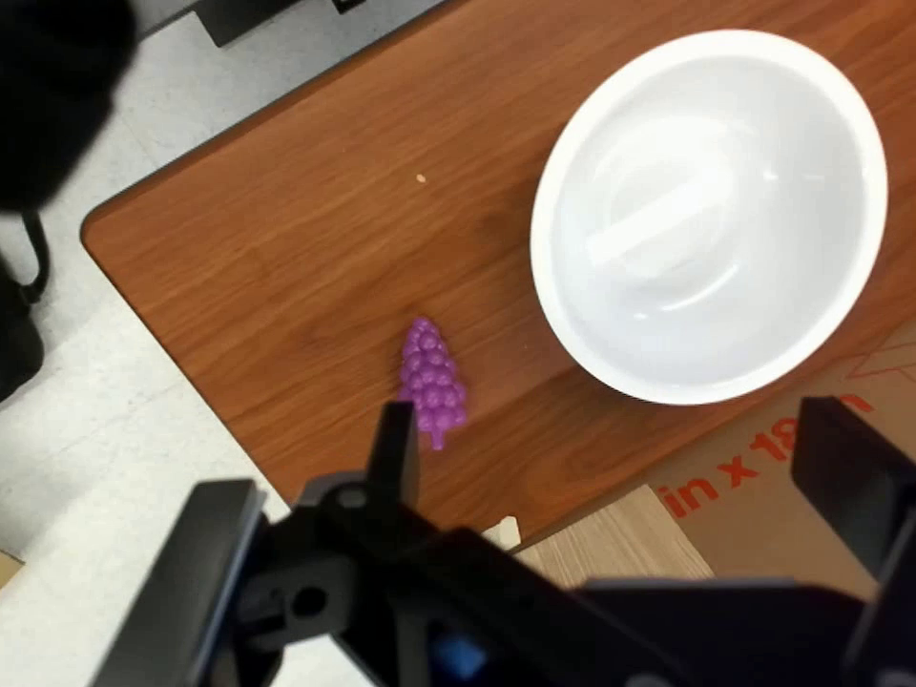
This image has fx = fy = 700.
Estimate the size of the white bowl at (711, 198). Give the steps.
Physical span ~ 20.0 cm
Edge pixels: (571, 354), (847, 78)
Apparent span = sqrt((847 - 571)**2 + (354 - 78)**2) = 390 px
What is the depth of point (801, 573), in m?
0.424
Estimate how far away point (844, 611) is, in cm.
9.0
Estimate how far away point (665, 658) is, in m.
0.072
